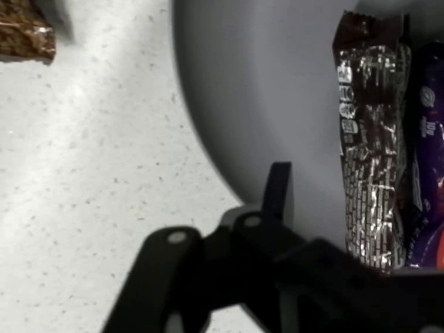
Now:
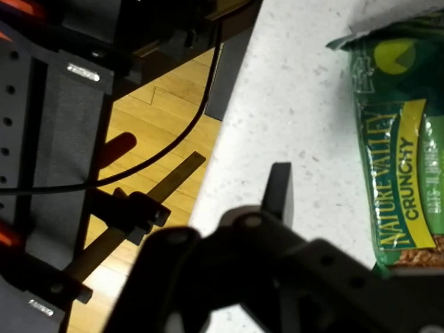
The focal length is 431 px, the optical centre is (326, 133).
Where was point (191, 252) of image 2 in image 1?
on the gripper
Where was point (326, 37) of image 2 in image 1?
out of view
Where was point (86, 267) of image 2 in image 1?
out of view
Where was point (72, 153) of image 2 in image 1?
out of view
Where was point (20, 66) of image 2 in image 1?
out of view
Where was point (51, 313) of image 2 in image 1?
out of view
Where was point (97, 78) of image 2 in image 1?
out of view
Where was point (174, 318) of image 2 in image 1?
on the gripper
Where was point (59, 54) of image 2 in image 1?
out of view
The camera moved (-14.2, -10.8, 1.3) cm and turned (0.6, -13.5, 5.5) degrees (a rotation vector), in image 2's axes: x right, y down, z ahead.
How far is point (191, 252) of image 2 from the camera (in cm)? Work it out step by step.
In image 1: it moves with the camera, so can't triangulate
Estimated depth ≈ 10.3 cm
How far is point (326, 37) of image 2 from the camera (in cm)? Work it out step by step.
In image 1: out of view, so can't triangulate
Estimated depth ≈ 17.5 cm
